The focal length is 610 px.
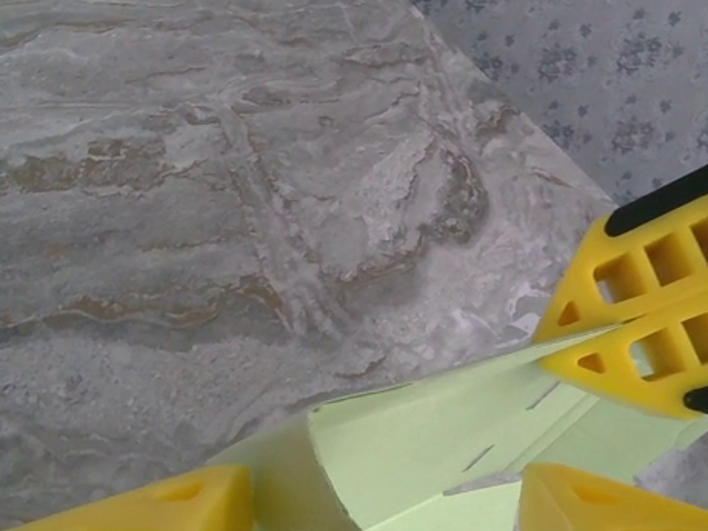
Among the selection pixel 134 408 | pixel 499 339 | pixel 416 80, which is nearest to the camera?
pixel 134 408

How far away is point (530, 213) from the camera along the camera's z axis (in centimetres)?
55.5

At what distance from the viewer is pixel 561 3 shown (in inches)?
24.77

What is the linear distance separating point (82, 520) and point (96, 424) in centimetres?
26.4

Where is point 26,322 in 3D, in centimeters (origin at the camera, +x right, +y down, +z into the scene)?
(-17.2, 3.0, 32.3)

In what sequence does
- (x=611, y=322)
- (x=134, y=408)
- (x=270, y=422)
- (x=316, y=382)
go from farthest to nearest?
(x=316, y=382) → (x=270, y=422) → (x=134, y=408) → (x=611, y=322)

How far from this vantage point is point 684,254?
0.14 metres

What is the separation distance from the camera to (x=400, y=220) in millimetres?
479

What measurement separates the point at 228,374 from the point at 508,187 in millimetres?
331

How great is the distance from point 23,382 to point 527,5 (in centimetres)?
60.2

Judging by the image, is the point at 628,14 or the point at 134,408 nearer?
the point at 134,408

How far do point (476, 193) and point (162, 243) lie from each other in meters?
0.28

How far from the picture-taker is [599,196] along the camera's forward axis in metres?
0.62

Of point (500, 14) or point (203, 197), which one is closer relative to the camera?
point (203, 197)

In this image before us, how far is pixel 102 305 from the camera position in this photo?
1.130ft

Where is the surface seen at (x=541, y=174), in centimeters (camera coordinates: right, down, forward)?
(18.7, -9.0, 59.6)

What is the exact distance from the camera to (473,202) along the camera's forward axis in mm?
528

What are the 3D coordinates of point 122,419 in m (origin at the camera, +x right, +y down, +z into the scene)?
(-0.121, 0.080, 0.318)

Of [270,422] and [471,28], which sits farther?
[471,28]

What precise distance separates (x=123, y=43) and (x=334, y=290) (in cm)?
24.1

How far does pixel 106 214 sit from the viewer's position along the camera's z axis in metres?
0.37

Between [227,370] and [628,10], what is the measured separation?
0.53 m

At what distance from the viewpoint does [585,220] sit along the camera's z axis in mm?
586
